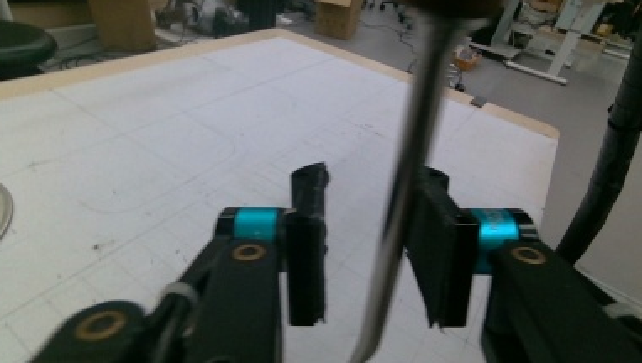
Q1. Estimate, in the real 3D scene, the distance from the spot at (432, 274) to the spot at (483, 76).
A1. 9.6 feet

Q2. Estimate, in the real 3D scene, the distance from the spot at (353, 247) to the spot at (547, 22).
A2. 14.8 feet

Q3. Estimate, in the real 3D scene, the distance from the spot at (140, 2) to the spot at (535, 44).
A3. 11.2 feet

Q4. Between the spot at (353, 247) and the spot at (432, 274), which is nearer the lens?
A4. The spot at (432, 274)

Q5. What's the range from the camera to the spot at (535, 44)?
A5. 11.3 feet

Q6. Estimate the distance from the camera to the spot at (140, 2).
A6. 6.5 feet

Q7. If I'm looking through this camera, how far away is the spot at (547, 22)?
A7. 12.2 feet

